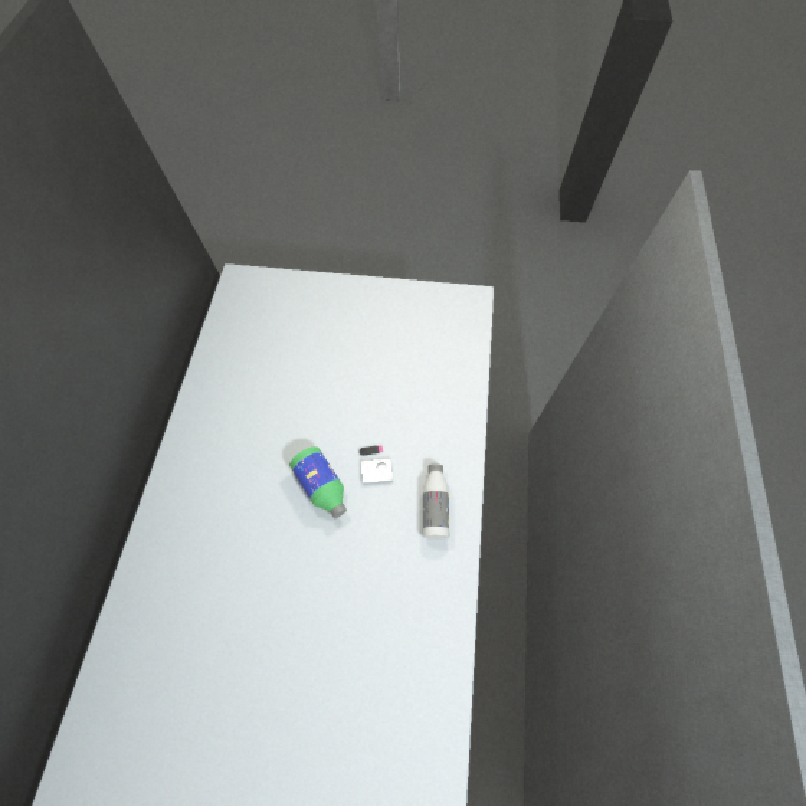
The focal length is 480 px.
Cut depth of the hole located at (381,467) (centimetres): 1.3
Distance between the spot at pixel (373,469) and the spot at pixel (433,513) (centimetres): 15.6
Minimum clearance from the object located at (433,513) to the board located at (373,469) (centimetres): 6.4
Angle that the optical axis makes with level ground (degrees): 65
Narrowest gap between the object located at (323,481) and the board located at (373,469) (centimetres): 3.9
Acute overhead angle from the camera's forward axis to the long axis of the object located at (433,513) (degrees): 3
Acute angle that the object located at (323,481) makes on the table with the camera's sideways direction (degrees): 55
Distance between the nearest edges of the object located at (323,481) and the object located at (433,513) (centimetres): 14.7
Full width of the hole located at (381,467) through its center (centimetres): 2.3
